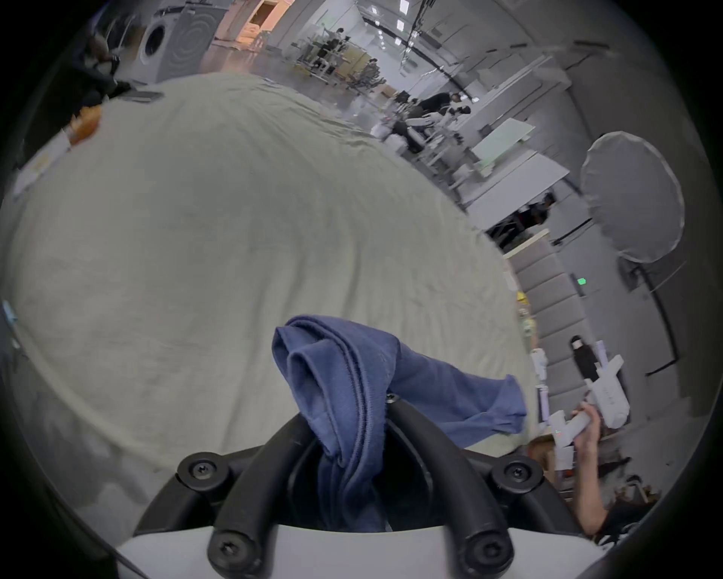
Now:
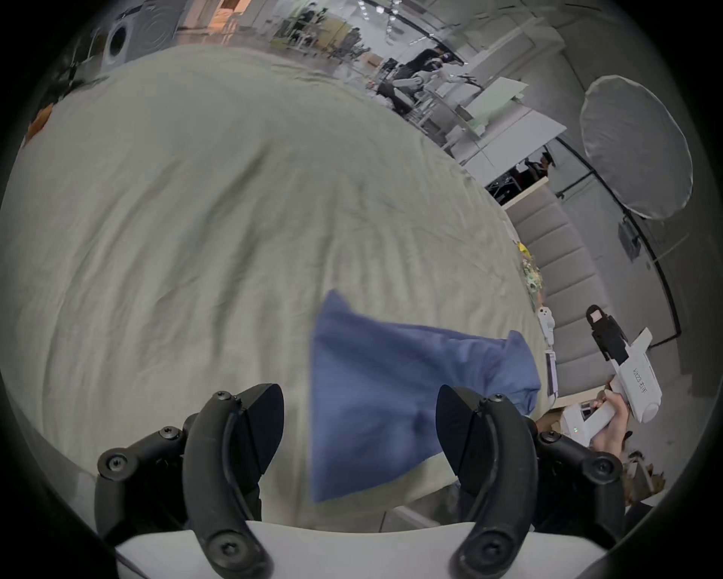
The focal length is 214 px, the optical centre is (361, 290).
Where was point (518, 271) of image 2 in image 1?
[515, 320]
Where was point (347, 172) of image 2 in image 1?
[404, 263]
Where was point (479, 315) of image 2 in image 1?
[484, 363]
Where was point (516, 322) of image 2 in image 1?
[511, 365]
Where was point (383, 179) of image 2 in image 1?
[425, 264]
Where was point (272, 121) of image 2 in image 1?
[350, 212]
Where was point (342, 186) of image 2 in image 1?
[404, 278]
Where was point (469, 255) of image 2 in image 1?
[479, 316]
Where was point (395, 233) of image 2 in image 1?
[435, 311]
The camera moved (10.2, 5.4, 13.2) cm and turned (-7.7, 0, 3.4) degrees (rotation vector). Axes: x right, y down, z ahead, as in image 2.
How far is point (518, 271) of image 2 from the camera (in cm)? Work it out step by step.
In image 1: (515, 320)
Lens distortion: too large to triangulate
Depth: about 68.1 cm
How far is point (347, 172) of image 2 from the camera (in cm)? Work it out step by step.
In image 1: (404, 263)
Lens distortion: too large to triangulate
Depth: about 27.7 cm
